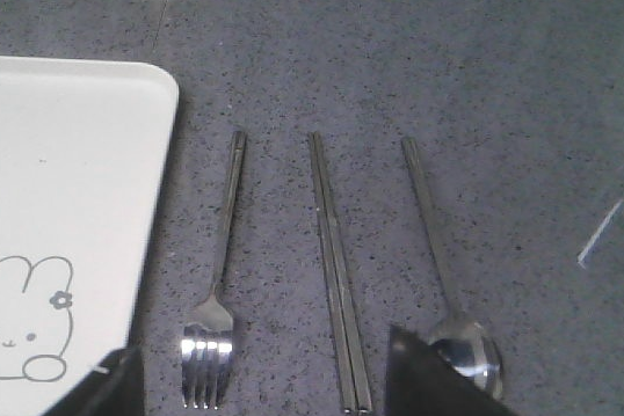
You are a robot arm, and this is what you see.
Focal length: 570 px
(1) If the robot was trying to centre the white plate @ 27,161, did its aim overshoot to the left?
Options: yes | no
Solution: no
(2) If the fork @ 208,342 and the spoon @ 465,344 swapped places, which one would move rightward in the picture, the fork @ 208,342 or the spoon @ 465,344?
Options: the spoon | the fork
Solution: the fork
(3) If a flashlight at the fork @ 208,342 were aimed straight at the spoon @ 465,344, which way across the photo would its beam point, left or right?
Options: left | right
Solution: right
